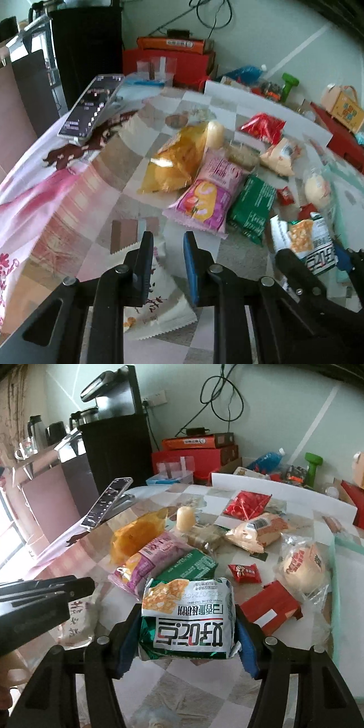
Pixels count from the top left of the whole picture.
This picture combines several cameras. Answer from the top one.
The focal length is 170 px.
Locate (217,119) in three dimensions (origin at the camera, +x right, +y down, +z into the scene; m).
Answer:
(0.073, -0.126, 0.325)

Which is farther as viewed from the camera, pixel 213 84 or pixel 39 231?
pixel 213 84

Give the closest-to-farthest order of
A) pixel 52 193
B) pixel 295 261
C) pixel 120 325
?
pixel 120 325, pixel 295 261, pixel 52 193

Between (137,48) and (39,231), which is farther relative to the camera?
(137,48)

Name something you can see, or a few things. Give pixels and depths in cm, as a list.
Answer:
- white packet (159, 308): 11.7 cm

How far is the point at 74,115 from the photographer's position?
25.4 centimetres

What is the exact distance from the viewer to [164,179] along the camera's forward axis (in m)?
0.177

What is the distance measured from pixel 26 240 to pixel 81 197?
0.100 m

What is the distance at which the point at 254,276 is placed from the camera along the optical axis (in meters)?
0.151

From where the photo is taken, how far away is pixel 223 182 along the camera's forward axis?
0.176 meters

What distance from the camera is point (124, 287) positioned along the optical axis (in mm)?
66

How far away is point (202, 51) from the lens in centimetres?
43.0

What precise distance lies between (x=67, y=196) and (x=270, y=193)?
221mm

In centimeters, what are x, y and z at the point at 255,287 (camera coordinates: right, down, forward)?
(3.7, 5.1, 6.8)

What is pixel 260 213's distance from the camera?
0.174 m

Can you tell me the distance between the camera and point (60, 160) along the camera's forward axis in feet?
0.709

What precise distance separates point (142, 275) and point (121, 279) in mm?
11

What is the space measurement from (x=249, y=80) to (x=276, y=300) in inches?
27.34
